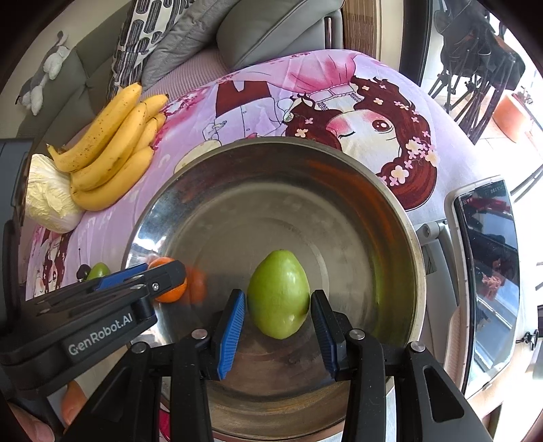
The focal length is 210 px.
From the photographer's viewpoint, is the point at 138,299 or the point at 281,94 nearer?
the point at 138,299

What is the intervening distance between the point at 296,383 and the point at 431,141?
0.839 ft

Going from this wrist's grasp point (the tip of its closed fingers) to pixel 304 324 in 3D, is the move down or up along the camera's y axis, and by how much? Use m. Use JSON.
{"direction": "down", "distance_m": 0.024}

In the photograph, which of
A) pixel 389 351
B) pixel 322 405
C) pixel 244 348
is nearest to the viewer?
pixel 389 351

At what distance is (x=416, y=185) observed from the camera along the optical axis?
5.85 inches

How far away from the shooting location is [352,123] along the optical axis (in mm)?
181

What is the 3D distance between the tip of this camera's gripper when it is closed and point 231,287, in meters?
0.049

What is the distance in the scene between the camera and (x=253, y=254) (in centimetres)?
16.7

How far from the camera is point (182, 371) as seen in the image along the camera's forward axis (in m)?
0.056

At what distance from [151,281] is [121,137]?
227 millimetres

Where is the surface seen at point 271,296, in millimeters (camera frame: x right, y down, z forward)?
(-2, 31, 111)

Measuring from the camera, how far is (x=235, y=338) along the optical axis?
0.297 ft

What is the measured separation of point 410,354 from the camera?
6.0 cm

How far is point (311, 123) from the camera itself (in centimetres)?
19.3

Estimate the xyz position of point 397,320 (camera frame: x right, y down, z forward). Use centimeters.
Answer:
(7.8, 5.2, 11.0)

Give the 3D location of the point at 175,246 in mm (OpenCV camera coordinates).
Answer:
(-94, 6, 182)

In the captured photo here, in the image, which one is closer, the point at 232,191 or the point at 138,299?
the point at 138,299

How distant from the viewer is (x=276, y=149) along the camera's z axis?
16.2 cm

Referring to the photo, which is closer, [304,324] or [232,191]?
[304,324]

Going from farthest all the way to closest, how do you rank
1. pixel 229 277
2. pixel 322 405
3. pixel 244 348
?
pixel 229 277
pixel 244 348
pixel 322 405

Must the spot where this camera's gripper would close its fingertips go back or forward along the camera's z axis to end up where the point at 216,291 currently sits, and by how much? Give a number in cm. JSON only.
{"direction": "forward", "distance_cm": 3.3}

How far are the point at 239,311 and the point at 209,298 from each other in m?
0.068

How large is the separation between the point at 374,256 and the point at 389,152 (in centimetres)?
10.2

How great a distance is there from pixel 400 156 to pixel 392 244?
0.308 feet

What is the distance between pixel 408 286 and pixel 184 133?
30.9 cm

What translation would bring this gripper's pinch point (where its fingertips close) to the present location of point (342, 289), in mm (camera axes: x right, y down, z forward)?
(47, -1, 13)

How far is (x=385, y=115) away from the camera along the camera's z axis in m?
0.176
